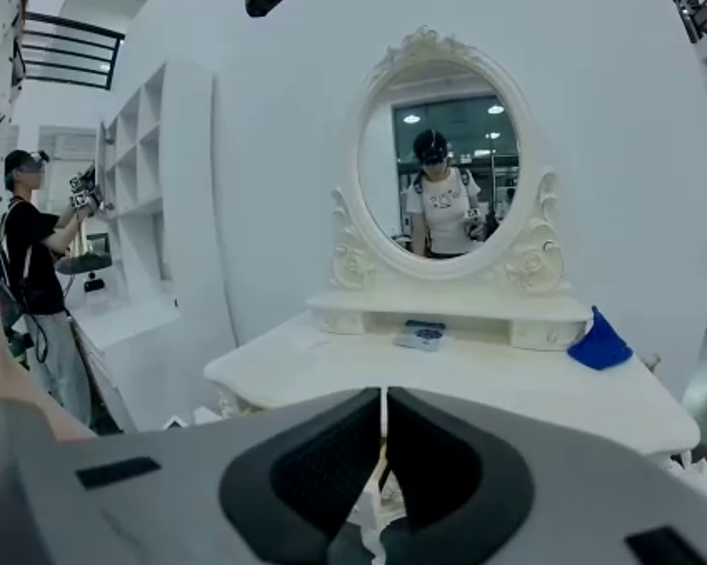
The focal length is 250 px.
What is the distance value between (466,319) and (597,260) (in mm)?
385

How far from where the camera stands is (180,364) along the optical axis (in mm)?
997

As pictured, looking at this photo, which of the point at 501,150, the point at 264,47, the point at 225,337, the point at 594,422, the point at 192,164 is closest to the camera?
the point at 594,422

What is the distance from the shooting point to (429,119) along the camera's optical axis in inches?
23.43

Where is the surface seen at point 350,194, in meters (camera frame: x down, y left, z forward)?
(-0.263, 0.010, 0.724)

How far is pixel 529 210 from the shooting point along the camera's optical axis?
51.7 centimetres

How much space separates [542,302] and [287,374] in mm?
624

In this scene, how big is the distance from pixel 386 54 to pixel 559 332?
2.822 ft

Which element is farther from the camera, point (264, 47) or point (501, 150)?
point (264, 47)

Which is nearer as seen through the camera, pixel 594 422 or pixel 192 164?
pixel 594 422

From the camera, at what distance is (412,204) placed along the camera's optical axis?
68.0 cm

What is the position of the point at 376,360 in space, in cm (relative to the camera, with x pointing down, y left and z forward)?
(18.1, -5.0, 56.9)

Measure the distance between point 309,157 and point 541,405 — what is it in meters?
0.91

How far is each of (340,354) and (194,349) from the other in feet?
2.73

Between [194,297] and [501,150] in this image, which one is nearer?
[501,150]

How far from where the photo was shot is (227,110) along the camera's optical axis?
37.00 inches

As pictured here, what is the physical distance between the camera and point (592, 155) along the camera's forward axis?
0.42m

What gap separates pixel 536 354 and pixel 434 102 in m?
0.70

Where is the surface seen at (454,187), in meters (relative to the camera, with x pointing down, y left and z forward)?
(-0.257, -0.272, 0.618)

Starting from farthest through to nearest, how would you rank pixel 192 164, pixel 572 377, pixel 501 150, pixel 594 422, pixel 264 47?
pixel 192 164 → pixel 264 47 → pixel 501 150 → pixel 572 377 → pixel 594 422

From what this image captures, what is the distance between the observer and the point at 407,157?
2.141 ft

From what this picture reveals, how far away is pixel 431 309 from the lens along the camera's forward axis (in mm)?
594

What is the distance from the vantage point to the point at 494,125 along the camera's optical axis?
0.52m
